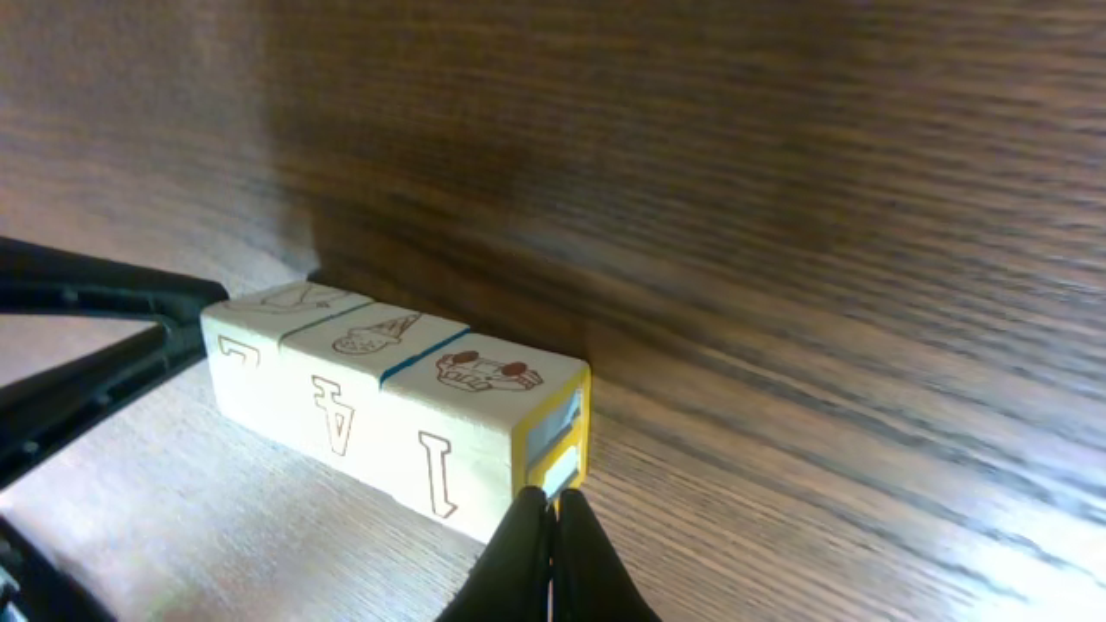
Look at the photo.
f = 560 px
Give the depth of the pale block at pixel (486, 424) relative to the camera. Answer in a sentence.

The pale block at pixel (486, 424) has a depth from the camera of 9.7 cm.

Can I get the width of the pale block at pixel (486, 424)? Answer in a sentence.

The estimated width of the pale block at pixel (486, 424) is 4.3 cm.

